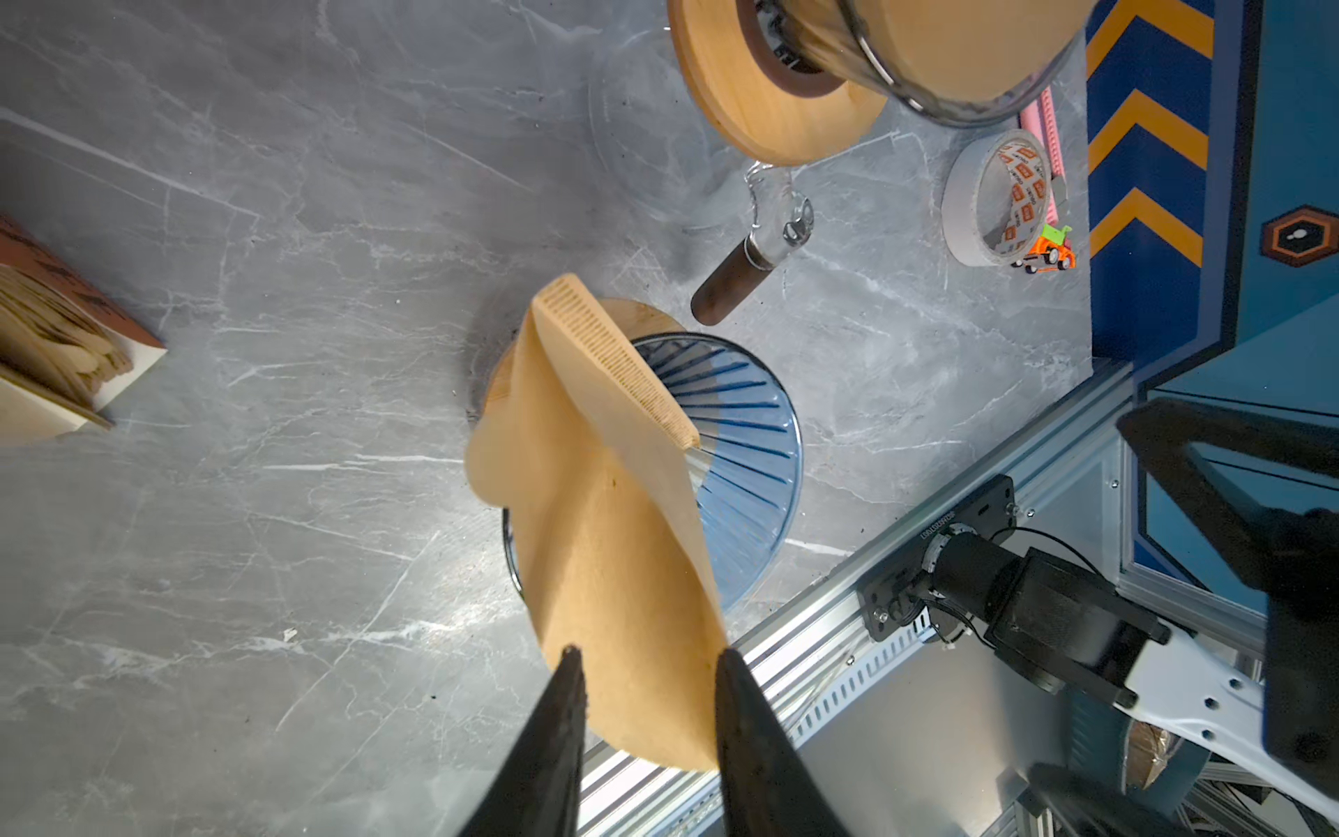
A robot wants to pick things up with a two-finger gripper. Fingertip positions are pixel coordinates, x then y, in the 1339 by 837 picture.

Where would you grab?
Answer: [[964, 292], [987, 220]]

